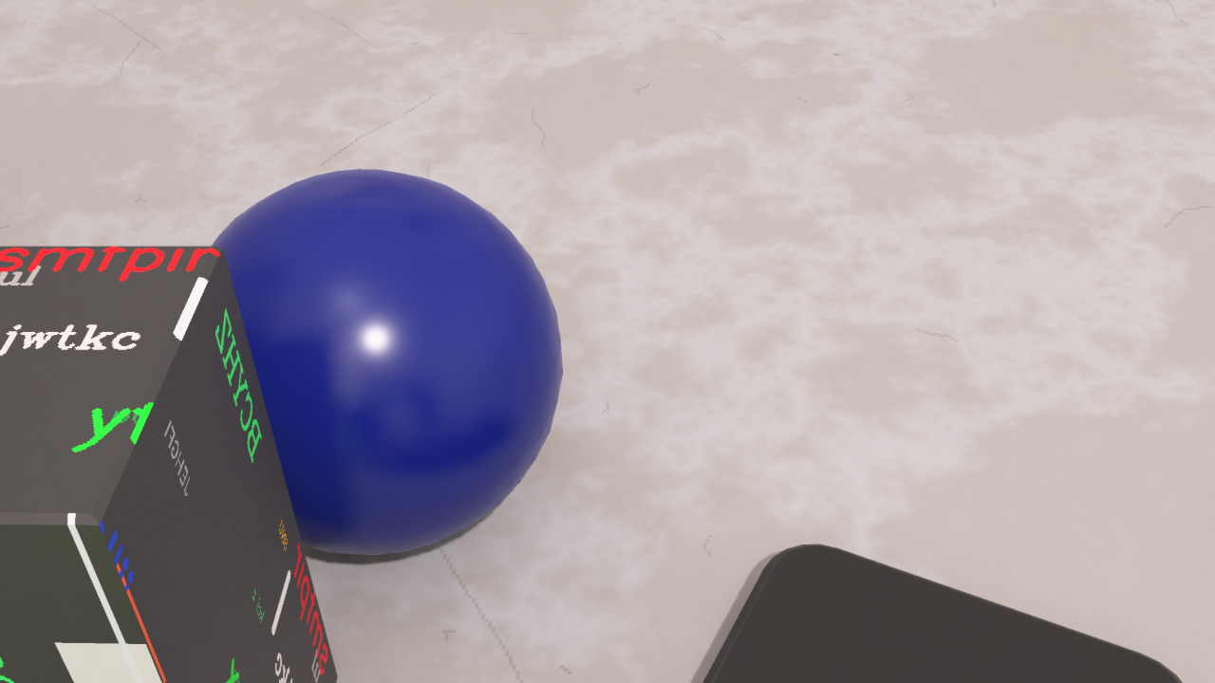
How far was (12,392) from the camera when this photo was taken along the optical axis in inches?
5.51

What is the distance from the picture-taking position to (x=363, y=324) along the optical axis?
0.196 meters

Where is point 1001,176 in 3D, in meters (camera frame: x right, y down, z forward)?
(0.099, -0.041, 0.328)

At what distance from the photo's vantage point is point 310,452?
0.650 ft

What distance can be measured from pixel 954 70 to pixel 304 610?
9.98 inches

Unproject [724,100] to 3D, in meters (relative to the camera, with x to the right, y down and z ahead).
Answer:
(0.032, -0.067, 0.361)

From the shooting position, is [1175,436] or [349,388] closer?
[349,388]

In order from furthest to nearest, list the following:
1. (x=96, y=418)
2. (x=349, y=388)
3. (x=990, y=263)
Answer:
(x=990, y=263) > (x=349, y=388) > (x=96, y=418)

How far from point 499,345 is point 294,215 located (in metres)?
0.038

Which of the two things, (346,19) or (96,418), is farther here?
(346,19)

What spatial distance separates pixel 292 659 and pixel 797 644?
0.079 metres

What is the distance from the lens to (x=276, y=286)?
19.8 centimetres

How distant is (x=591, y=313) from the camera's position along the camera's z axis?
0.953ft

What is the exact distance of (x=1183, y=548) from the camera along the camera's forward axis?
234mm

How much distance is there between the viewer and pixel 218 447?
0.523 ft

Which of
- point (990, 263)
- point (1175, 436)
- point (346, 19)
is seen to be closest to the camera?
point (1175, 436)

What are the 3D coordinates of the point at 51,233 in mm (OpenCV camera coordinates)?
(-136, -26, 320)

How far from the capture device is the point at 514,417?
0.687 ft

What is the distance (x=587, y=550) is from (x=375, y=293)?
6.8 cm

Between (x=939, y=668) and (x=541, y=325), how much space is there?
8.4 centimetres

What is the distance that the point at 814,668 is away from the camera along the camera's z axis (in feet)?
0.679

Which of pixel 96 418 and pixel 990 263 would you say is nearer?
pixel 96 418
